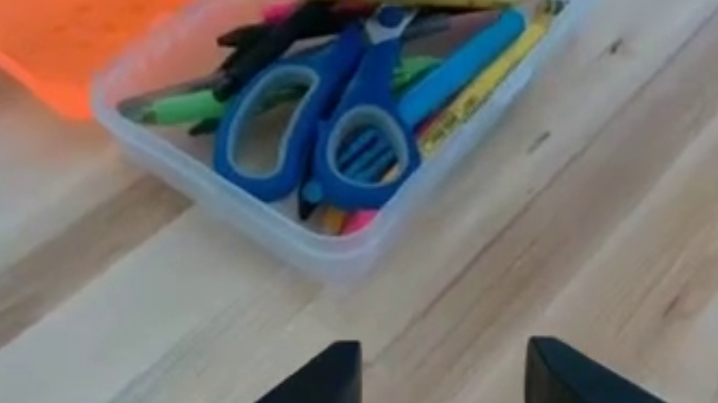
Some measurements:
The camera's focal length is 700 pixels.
depth to the spot at (432,44) = 316 mm.
depth to the spot at (61,380) = 238 mm.
depth to the spot at (504,211) = 282 mm.
